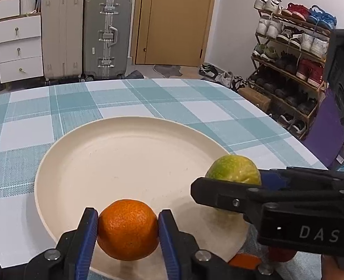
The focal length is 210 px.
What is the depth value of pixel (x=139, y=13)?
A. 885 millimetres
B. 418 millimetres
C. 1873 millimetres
C

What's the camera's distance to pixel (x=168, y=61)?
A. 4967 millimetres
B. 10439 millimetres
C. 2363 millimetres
C

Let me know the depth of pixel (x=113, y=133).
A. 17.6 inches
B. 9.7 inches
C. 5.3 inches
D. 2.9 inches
B

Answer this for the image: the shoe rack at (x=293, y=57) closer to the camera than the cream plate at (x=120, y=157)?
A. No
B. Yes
A

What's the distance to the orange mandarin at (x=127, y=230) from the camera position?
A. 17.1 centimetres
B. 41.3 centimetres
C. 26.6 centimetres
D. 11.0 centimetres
D

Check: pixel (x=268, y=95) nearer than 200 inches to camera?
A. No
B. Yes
B

